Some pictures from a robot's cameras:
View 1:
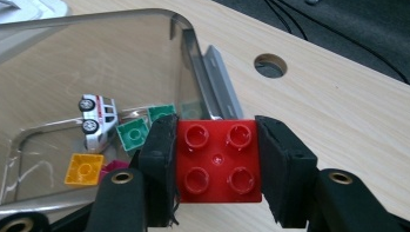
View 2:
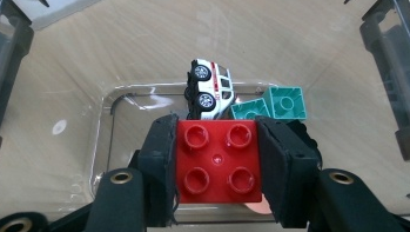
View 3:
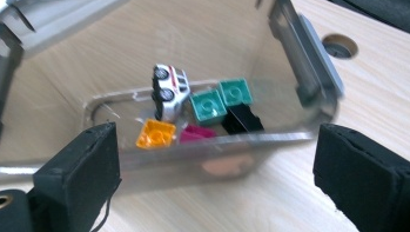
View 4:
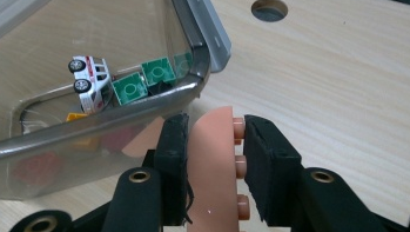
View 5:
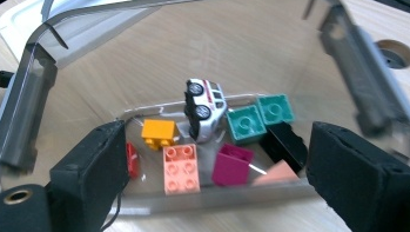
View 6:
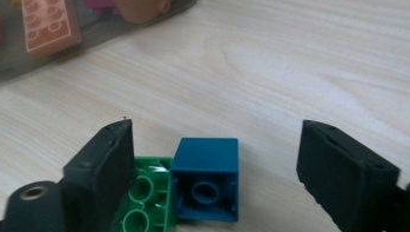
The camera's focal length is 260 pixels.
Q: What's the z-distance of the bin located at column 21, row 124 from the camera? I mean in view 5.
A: 6.4 inches.
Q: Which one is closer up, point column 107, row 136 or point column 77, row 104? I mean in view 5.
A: Point column 107, row 136.
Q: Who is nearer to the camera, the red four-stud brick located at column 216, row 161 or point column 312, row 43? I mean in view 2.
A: The red four-stud brick located at column 216, row 161.
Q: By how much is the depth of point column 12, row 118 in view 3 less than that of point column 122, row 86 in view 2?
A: 3.0 inches.
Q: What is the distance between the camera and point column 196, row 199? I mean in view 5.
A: 4.9 inches.
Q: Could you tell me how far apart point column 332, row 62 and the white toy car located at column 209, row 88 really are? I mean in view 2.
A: 6.3 inches.
